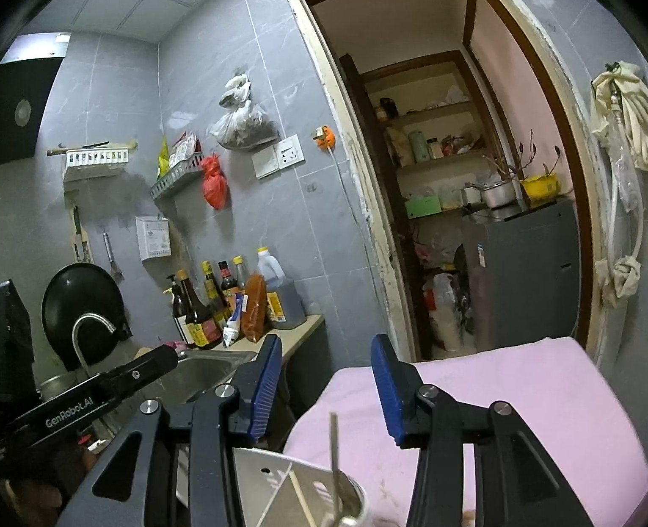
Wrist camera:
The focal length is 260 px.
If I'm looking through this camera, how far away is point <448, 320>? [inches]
59.3
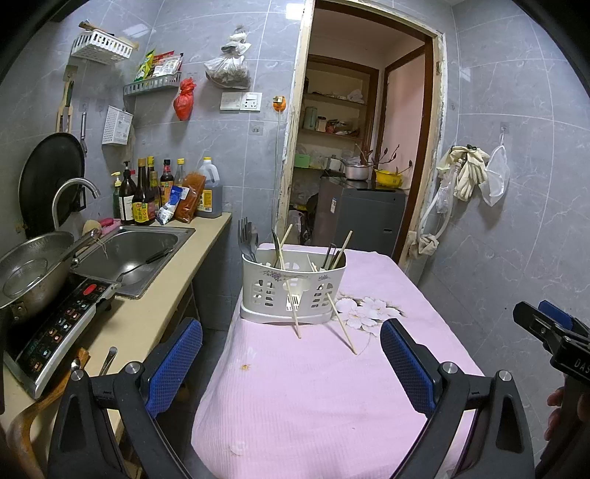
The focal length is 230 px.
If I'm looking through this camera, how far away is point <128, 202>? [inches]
27.9
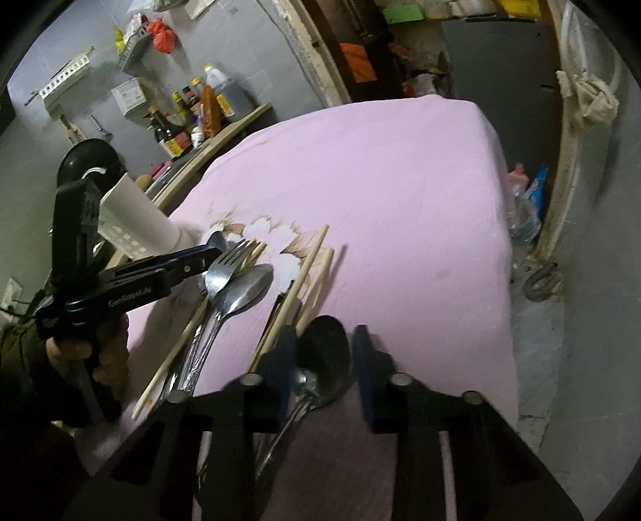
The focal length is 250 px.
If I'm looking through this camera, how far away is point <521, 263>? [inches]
30.2
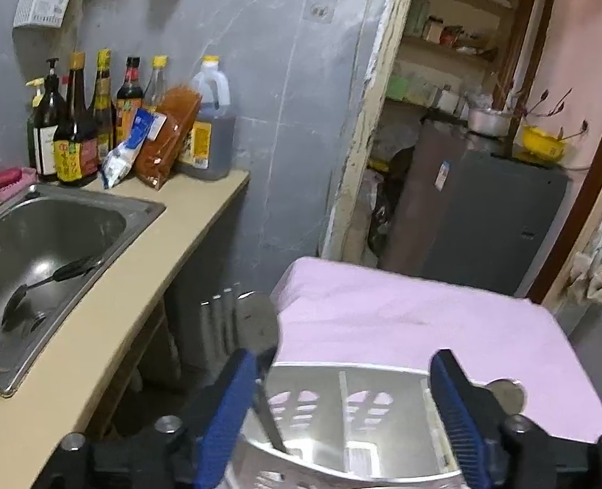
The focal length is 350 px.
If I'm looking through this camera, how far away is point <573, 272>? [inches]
29.0
